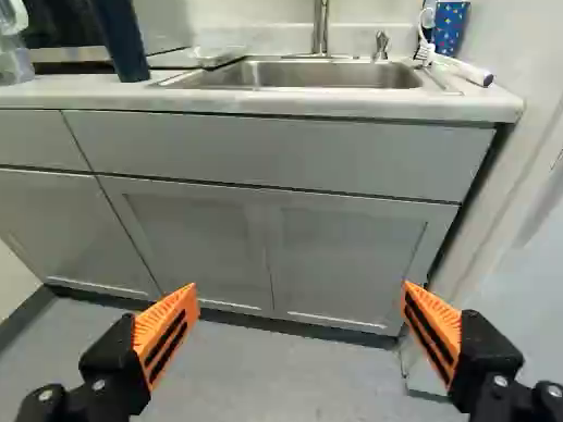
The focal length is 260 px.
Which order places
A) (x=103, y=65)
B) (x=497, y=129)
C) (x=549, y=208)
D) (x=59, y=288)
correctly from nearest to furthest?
(x=549, y=208), (x=497, y=129), (x=103, y=65), (x=59, y=288)

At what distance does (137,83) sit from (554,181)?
0.808 meters

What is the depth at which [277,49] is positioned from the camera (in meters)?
0.993

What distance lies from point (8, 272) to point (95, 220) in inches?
22.81

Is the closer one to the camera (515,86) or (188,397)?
(515,86)

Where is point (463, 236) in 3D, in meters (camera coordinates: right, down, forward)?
(0.408, 0.058, 0.555)

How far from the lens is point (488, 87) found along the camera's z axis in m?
0.497

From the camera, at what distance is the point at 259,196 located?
0.638m

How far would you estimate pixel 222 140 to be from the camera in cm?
57.9

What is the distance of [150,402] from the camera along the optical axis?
808 mm

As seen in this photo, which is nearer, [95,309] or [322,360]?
[322,360]

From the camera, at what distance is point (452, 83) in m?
0.526

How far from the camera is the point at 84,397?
0.100 meters

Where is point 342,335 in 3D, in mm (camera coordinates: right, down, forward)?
(230, 473, 937)

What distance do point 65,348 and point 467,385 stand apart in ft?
4.394

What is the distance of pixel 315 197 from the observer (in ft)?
1.988

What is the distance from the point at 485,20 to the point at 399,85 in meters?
0.225
